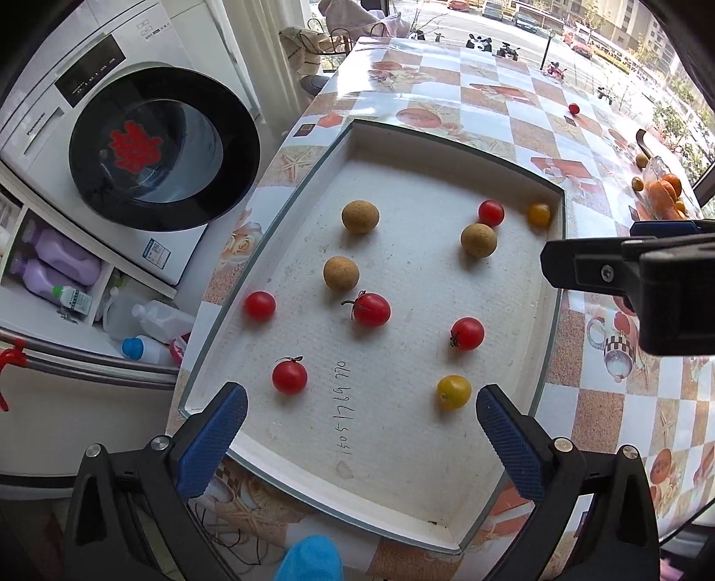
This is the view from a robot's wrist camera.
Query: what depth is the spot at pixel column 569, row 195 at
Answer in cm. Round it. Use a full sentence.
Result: The camera sees the spot at pixel column 569, row 195 at a depth of 21 cm.
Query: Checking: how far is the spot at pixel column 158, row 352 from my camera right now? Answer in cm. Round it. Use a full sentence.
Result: The spot at pixel column 158, row 352 lies at roughly 60 cm from the camera.
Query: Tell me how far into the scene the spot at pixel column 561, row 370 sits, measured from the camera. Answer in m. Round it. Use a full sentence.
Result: From the lens, the spot at pixel column 561, row 370 is about 0.17 m away.
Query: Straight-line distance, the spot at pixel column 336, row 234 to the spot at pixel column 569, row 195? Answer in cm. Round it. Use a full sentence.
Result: The vector from the spot at pixel column 336, row 234 to the spot at pixel column 569, row 195 has a length of 25 cm.
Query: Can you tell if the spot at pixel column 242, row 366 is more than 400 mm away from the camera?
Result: no
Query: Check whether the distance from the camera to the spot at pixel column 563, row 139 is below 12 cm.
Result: no
